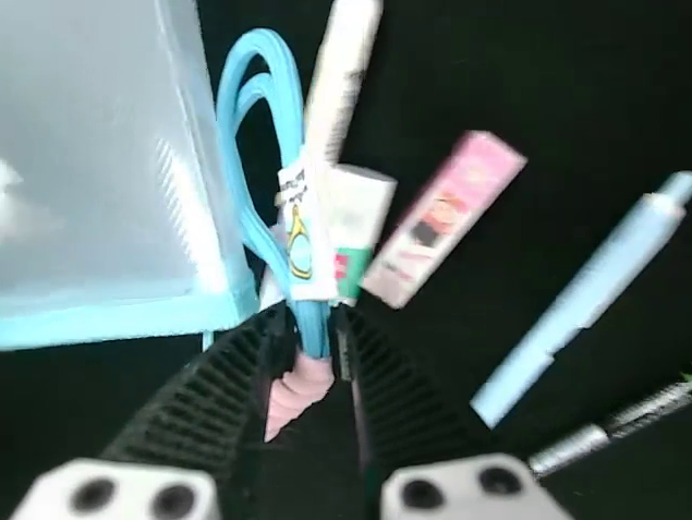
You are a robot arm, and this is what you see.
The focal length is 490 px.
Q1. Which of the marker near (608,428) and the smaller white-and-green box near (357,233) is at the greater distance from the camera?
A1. Farther: the marker

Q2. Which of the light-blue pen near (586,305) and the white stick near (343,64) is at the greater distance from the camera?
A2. Farther: the light-blue pen

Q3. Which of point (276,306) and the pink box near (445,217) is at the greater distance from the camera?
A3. Farther: the pink box near (445,217)

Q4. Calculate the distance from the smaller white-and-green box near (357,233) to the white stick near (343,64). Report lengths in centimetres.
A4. Looks like 5.2 centimetres.

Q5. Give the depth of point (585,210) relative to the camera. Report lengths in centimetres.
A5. Approximately 16.7 centimetres.

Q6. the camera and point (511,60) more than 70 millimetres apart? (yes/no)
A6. yes

